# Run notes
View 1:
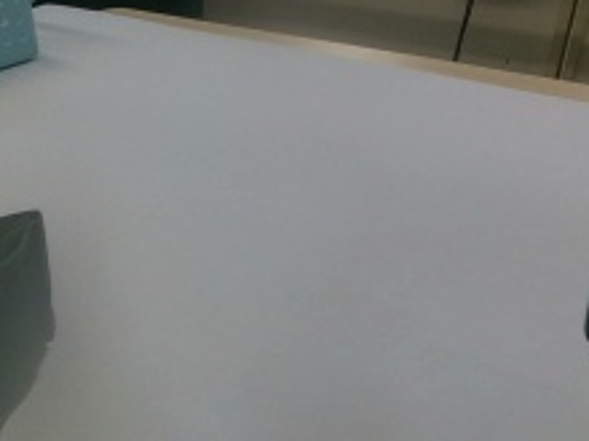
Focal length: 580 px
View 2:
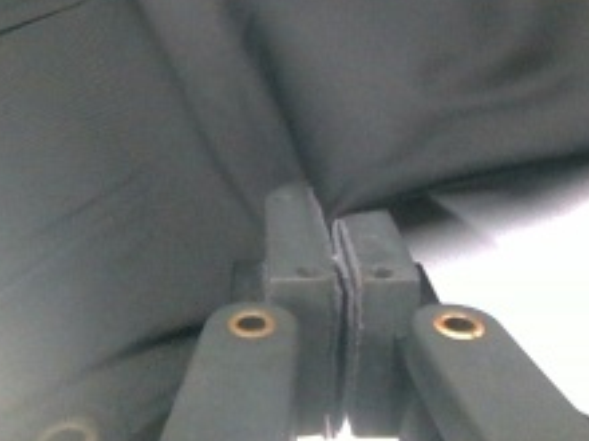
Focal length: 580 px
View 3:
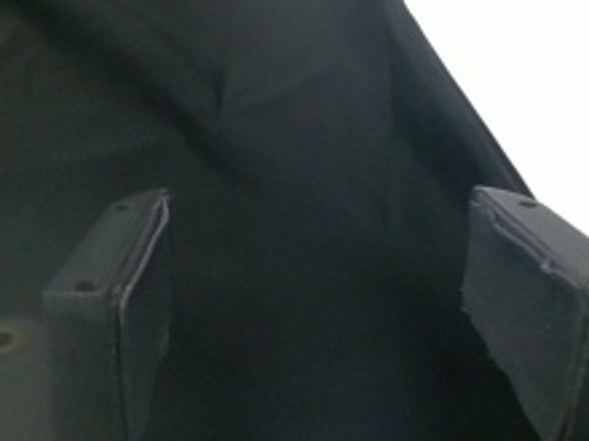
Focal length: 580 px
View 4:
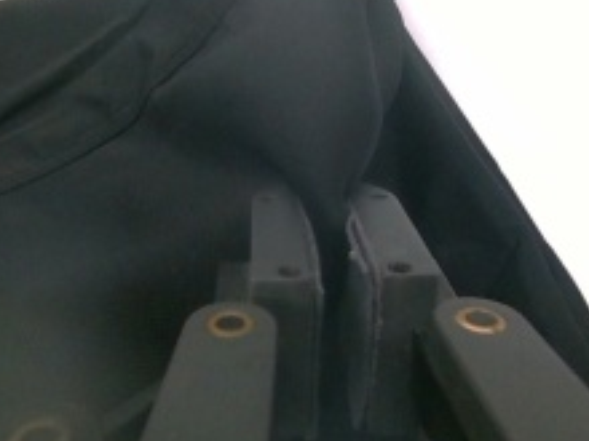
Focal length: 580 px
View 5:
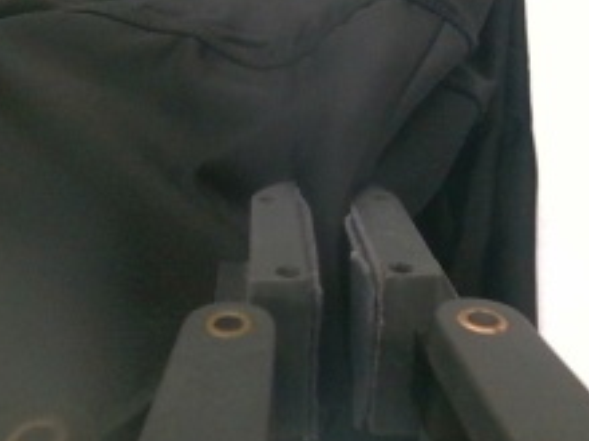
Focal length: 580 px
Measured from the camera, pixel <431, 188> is 14.8 centimeters away.
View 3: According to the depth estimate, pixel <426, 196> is 14.6 centimeters from the camera.
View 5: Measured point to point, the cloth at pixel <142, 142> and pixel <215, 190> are 2.7 centimeters apart.
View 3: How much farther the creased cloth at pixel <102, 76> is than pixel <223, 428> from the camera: 6.2 centimeters.
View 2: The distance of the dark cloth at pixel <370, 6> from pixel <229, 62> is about 3.7 centimeters.
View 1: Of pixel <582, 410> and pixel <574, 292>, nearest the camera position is pixel <582, 410>.
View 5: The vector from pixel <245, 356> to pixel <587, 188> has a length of 13.1 centimeters.
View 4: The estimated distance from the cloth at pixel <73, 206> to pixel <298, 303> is 10.9 centimeters.
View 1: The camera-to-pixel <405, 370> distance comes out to 20.0 centimeters.
